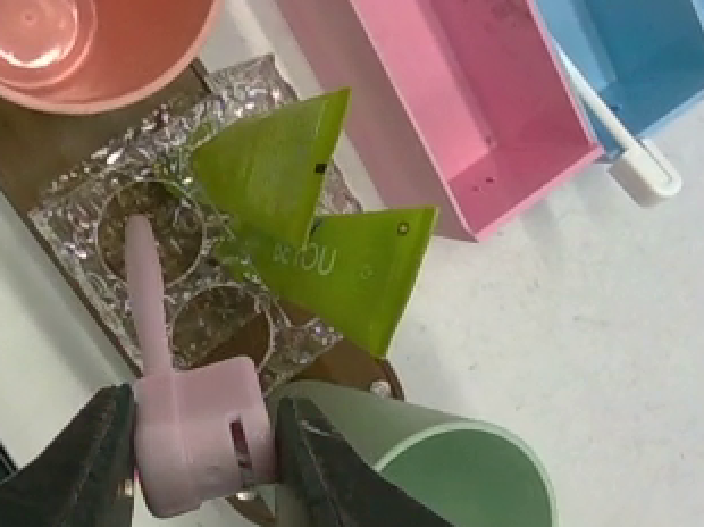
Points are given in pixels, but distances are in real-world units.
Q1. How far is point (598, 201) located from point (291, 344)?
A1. 9.7 inches

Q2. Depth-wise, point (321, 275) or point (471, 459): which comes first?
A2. Point (321, 275)

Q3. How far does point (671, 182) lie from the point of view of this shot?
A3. 16.0 inches

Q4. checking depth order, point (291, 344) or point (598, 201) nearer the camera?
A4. Point (291, 344)

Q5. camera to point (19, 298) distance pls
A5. 15.1 inches

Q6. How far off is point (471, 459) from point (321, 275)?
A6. 4.2 inches

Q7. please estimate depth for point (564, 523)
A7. 20.7 inches

